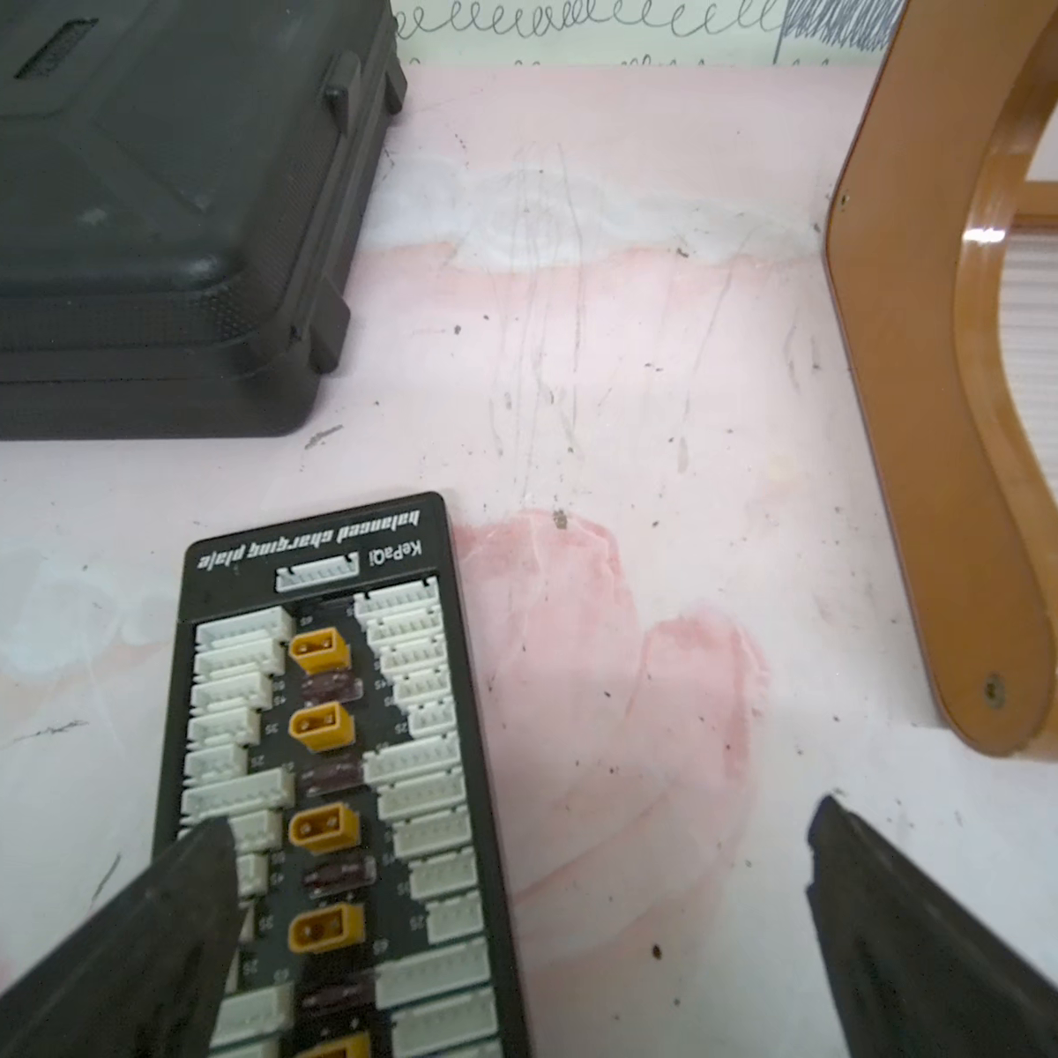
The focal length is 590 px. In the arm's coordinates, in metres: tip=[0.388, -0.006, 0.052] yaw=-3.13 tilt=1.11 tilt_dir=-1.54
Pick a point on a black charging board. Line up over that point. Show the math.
Black charging board: pixel (383, 545)
Going straight down, the gripper lands at: (536, 883)
Gap right in the picture ≈ -0.037 m
Gap up in the picture ≈ 0.066 m
Picture right, in the arm's axes = (cos(yaw), sin(yaw)) = (cos(-3.13), sin(-3.13)) = (-1.000, -0.012)
Picture up, in the arm's axes = (-sin(yaw), cos(yaw)) = (0.012, -1.000)
Move = gap right * picture right + gap up * picture up = -0.037 * (-1.000, -0.012) + 0.066 * (0.012, -1.000) = (0.038, -0.066) m
New position = tip + move = (0.388, -0.006) + (0.038, -0.066) = (0.426, -0.072) m
Length of the move = sqrt(0.038^2 + (-0.066)^2) = 0.076 m
Lined up to begin with (within 0.02 m)? 0.076 >= 0.02, so no
